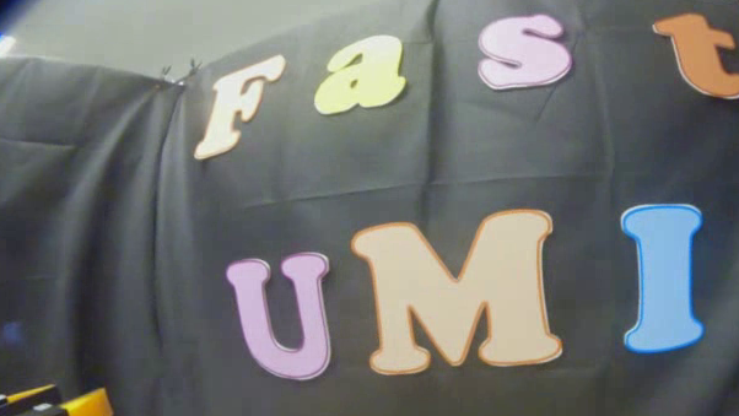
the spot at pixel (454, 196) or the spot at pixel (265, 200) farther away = spot at pixel (265, 200)
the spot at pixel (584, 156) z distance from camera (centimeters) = 64.9
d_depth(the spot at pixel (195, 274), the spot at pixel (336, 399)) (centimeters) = 22.4
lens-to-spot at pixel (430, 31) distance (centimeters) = 83.6
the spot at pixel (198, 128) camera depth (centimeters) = 108.4
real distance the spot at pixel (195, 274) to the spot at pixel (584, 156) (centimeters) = 94.9
